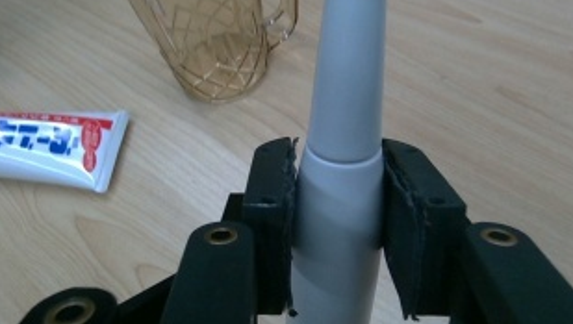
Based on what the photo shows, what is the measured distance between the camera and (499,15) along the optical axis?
0.290 meters

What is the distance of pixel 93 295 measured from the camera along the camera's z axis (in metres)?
0.062

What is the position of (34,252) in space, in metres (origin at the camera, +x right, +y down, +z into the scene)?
(-0.152, 0.055, 0.248)

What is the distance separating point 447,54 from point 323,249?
9.27 inches

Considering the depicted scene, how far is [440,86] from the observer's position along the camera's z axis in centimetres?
26.7

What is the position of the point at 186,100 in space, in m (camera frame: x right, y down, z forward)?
(-0.071, -0.044, 0.289)

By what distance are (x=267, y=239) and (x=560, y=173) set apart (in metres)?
0.221

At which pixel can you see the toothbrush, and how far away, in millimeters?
(343,91), 80 millimeters

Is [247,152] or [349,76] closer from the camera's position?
[349,76]

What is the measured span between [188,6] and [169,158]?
10.1 centimetres

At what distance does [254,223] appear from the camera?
77mm

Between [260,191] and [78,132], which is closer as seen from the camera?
[260,191]

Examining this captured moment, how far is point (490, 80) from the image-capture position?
264 millimetres

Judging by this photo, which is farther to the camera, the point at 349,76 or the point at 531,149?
the point at 531,149

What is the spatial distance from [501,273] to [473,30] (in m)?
0.274

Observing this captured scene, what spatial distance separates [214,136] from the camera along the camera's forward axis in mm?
272

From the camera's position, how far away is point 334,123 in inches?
3.26

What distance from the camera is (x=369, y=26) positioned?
76 mm
